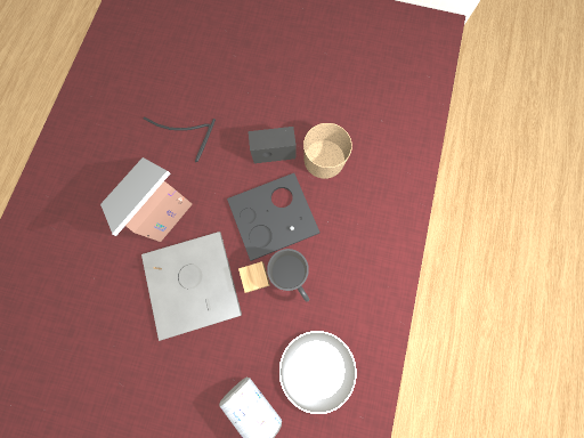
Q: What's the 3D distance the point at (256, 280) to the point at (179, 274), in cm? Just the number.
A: 18.2
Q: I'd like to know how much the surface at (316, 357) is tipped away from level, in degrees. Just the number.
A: 0
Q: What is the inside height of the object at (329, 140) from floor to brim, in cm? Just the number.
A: 7.6
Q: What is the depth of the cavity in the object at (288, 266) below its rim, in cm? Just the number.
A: 9.4
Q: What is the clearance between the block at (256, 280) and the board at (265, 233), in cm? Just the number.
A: 1.3
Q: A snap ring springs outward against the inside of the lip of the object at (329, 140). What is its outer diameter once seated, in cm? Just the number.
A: 10.3
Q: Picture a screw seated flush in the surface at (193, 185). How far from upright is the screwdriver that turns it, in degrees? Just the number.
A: 0
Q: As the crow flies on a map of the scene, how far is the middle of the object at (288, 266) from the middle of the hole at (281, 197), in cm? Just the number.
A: 17.2
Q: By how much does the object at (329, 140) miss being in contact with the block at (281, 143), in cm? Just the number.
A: 1.7
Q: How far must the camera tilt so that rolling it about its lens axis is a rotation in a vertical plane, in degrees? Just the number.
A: 78
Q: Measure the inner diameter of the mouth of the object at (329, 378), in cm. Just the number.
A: 15.4
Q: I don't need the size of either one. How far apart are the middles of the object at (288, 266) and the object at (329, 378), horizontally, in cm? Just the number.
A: 21.3
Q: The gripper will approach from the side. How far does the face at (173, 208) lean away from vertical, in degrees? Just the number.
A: 0
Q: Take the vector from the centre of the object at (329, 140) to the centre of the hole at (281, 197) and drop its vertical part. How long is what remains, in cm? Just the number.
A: 14.2
